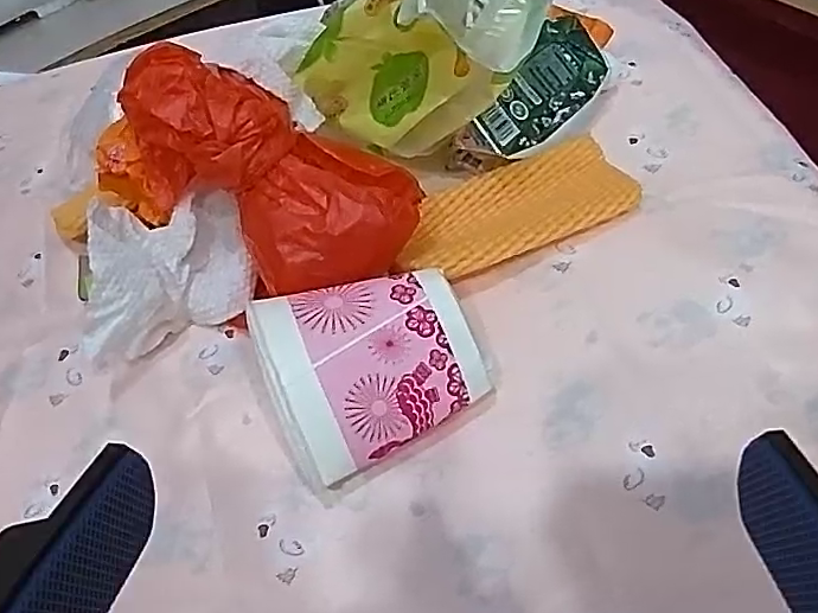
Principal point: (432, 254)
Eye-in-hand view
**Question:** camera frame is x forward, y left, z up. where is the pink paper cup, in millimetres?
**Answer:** (277, 30, -53)

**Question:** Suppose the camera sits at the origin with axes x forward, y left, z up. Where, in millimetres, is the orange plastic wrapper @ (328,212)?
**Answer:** (315, 48, 7)

